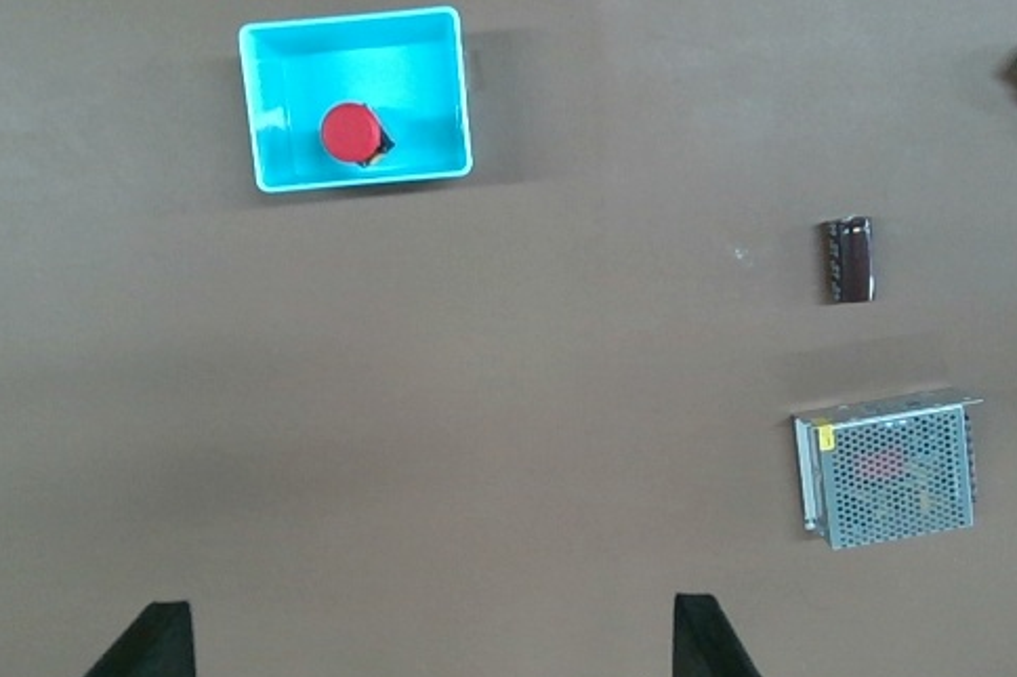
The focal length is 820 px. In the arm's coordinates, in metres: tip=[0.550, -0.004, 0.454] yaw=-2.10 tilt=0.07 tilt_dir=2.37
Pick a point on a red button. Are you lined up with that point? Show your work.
Red button: at (349, 131)
Going straight down, the gripper lands at: (487, 294)
Offset right in the picture ~ -0.086 m
Offset up in the picture ~ 0.119 m
Picture right, in the arm's axes = (cos(yaw), sin(yaw)) = (cos(-2.10), sin(-2.10)) = (-0.505, -0.863)
Picture up, in the arm's axes = (-sin(yaw), cos(yaw)) = (0.863, -0.505)
Move = offset right * picture right + offset up * picture up = -0.086 * (-0.505, -0.863) + 0.119 * (0.863, -0.505) = (0.146, 0.014) m
New position = tip + move = (0.550, -0.004) + (0.146, 0.014) = (0.696, 0.010) m
Distance to move = sqrt(0.146**2 + 0.014**2) = 0.147 m
Lined up (within 0.02 m)? 0.147 >= 0.02, so no
